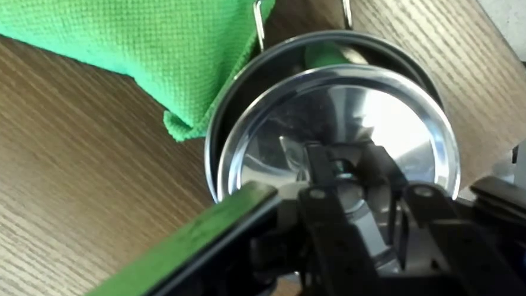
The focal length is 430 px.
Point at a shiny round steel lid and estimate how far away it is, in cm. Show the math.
Pixel: (341, 103)
Edge pixels: (230, 133), (452, 129)
Apparent size = √((452 - 230)² + (133 - 129)²) = 222 px
Actual size ≈ 8.5 cm
Distance from the camera = focal length × actual size / apparent size = 430 × 8.5 / 222 = 16.5 cm
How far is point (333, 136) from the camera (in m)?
0.169
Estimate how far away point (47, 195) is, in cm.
20.0
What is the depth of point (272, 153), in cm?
17.1
